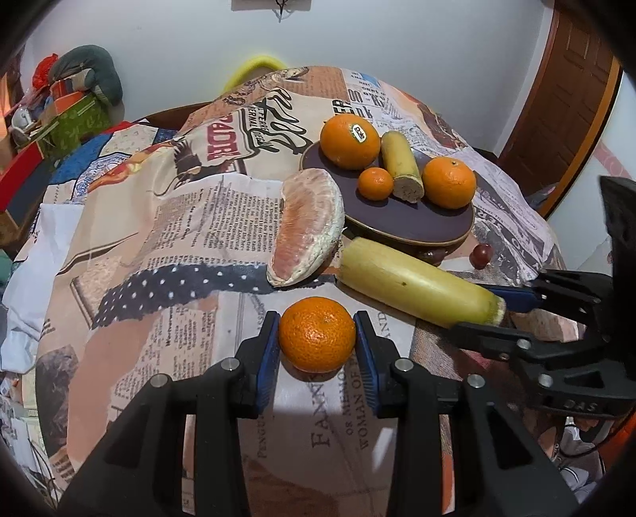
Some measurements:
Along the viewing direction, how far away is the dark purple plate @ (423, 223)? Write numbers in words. twenty-two centimetres
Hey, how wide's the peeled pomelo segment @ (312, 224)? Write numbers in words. four centimetres
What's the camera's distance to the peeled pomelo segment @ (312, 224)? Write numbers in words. sixteen centimetres
